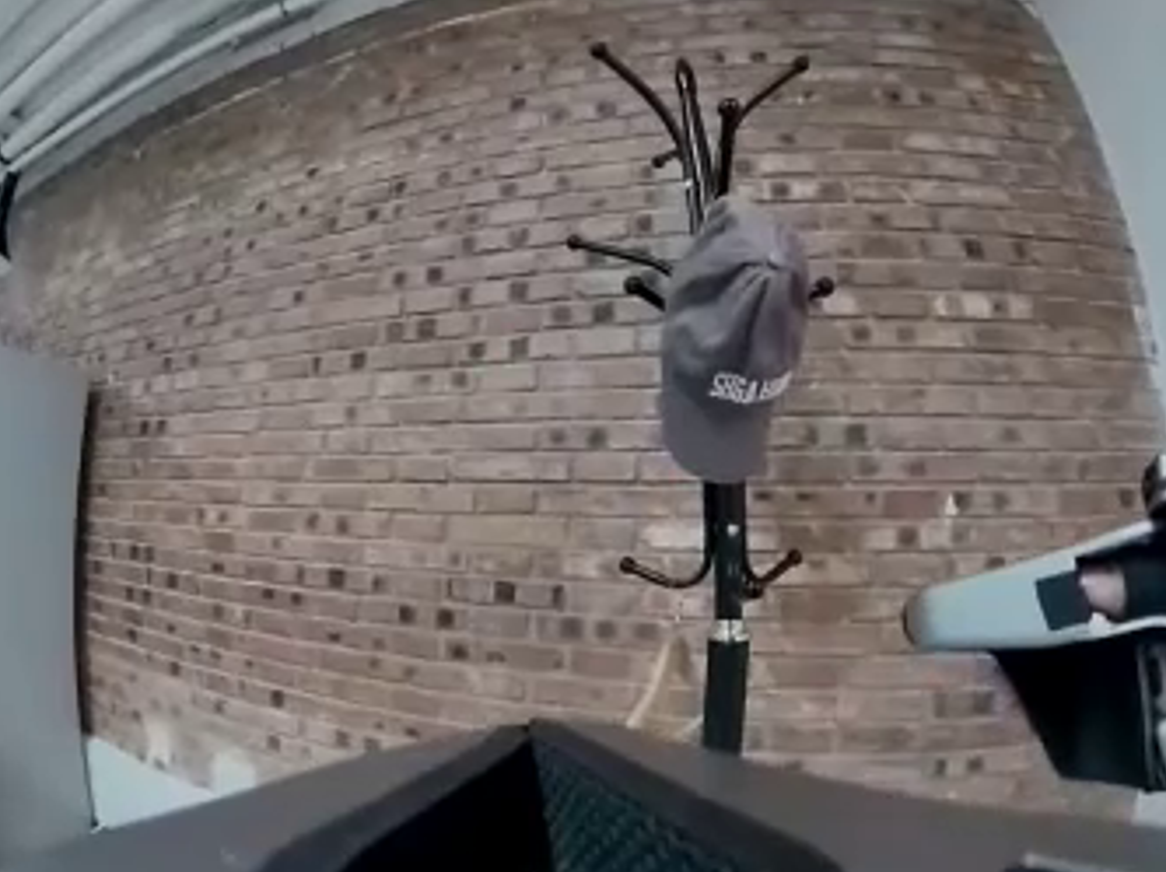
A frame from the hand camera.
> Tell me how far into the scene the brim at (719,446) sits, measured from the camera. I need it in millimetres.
550 millimetres
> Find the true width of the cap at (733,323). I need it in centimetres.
13.2 centimetres
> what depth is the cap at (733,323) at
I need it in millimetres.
457 millimetres
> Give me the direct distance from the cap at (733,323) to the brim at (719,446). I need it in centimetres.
14.4 centimetres
